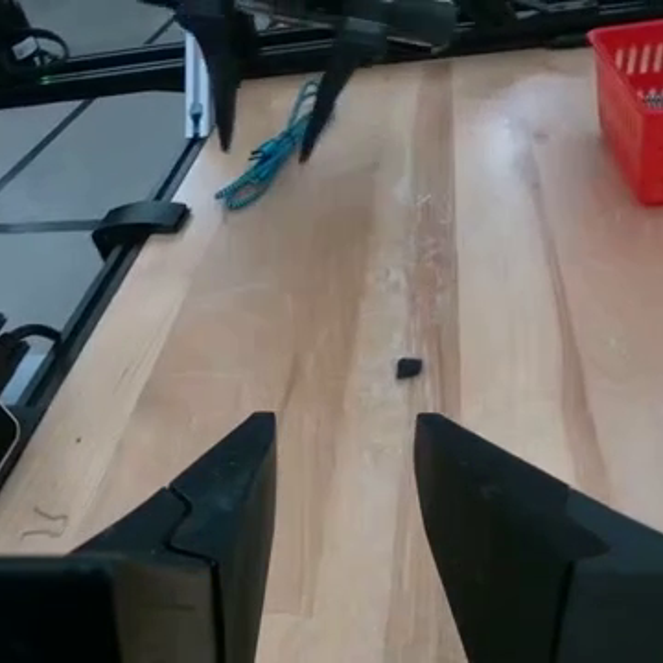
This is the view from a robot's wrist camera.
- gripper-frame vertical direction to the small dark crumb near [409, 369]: down
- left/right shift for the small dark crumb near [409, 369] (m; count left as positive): -0.041
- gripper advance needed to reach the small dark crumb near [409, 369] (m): 0.137
